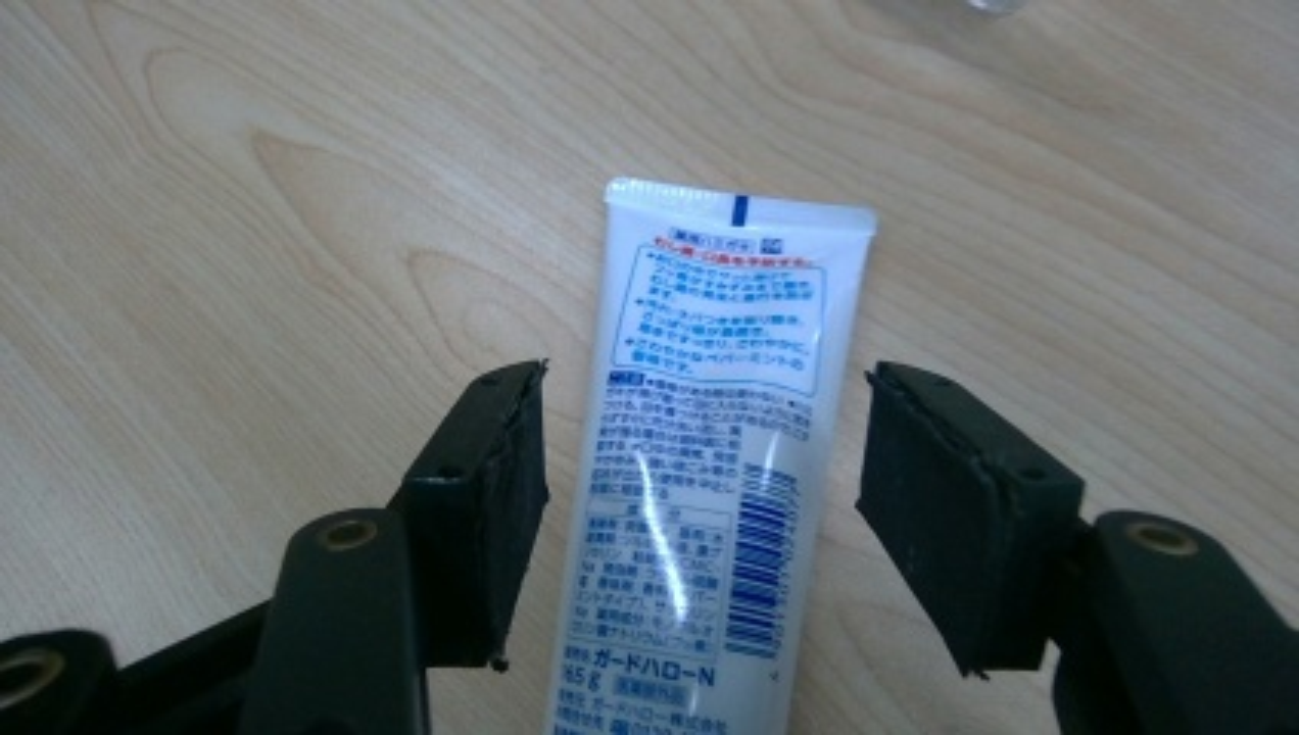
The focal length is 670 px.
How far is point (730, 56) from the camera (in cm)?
17.2
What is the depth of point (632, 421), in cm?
12.5
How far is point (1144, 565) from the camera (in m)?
0.061
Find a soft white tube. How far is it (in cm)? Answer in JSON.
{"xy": [733, 267], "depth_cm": 15.0}
